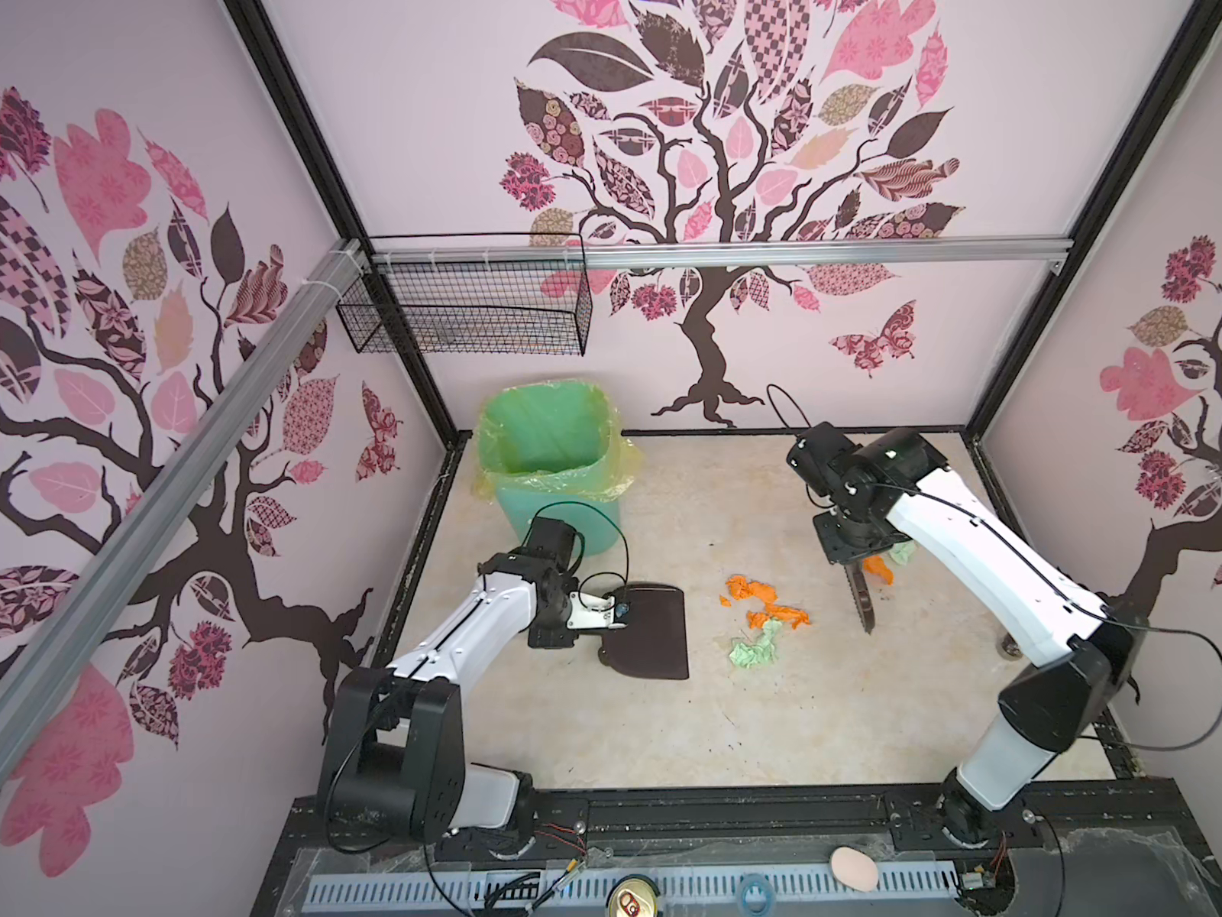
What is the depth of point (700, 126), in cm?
80.9
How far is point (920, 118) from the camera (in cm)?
80.2
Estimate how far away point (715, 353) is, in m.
1.132
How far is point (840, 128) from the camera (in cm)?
81.1
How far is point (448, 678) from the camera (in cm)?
46.1
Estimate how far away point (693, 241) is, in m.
0.943
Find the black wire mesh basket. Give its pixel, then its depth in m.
(425, 293), 0.952 m
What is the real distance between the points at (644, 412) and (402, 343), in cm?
49.7
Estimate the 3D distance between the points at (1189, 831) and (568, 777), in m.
0.857
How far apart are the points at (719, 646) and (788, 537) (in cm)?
26.0
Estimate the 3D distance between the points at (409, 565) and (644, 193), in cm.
80.7
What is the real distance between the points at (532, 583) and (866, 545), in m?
0.393
